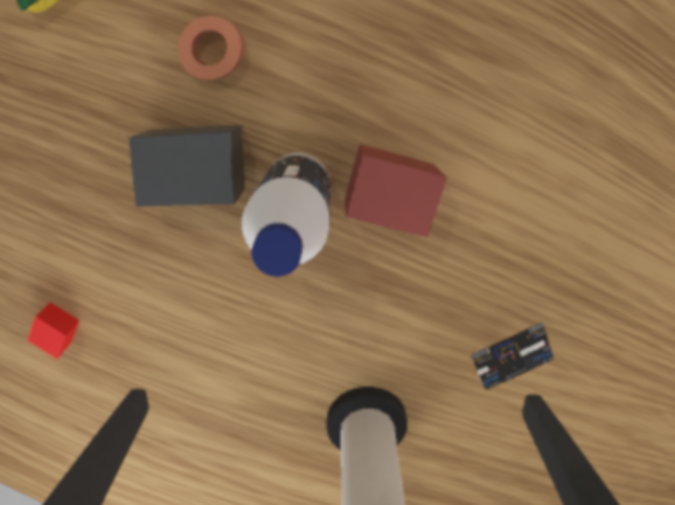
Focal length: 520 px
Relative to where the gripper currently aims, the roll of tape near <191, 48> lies 0.127 metres left and 0.107 metres up.
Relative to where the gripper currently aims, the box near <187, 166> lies 0.124 metres left and 0.008 metres up.
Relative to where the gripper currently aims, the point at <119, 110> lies 0.206 metres left and 0.055 metres up.
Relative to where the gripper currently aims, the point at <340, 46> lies 0.001 metres right and 0.105 metres up.
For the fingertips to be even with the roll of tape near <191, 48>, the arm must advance 0.339 metres.
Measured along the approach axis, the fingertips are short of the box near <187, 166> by 0.304 metres.
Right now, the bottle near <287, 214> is 0.207 metres from the gripper tips.
